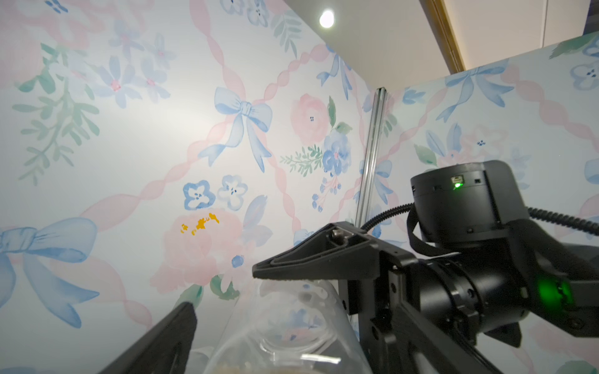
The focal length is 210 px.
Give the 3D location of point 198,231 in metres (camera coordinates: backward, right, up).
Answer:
(-0.418, -0.193, -0.077)

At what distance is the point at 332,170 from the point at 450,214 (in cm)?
52.3

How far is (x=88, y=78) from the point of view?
0.30m

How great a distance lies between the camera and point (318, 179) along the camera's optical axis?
0.64m

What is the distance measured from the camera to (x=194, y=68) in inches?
15.76

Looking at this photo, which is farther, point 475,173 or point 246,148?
point 246,148

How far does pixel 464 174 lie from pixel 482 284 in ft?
0.24

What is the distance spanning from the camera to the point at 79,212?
30.6 centimetres

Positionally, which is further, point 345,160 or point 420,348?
point 345,160

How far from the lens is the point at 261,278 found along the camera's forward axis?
134 mm

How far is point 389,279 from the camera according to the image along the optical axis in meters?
0.14

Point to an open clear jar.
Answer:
(284,326)

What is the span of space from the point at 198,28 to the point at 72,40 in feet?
0.63

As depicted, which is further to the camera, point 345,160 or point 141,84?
point 345,160

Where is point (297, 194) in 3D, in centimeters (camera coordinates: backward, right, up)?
(-58.9, 0.7, -1.0)

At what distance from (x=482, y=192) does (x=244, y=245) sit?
43.6 centimetres

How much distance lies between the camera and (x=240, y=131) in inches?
18.33

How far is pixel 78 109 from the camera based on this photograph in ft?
0.98
